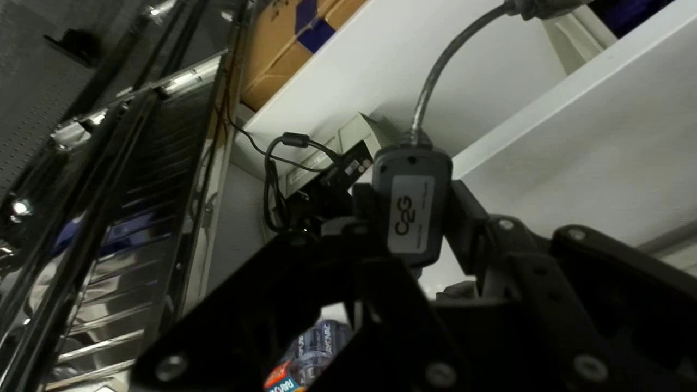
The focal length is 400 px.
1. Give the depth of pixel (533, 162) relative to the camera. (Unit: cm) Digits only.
23.3
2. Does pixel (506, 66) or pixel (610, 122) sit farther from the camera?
pixel (506, 66)
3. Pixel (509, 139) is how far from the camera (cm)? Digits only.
22.6
